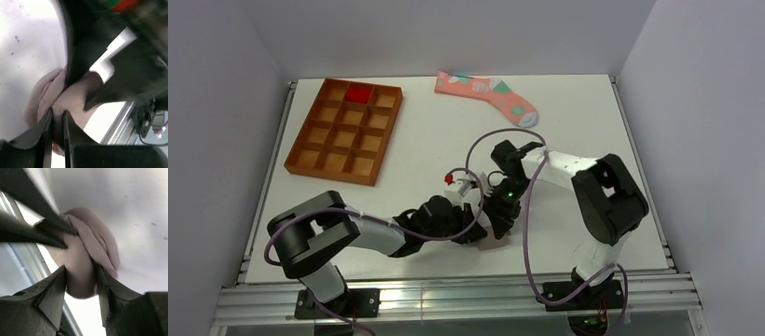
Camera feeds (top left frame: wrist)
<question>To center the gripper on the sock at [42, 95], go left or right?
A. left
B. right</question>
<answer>A. left</answer>
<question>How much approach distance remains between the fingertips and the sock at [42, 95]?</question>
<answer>1.7 cm</answer>
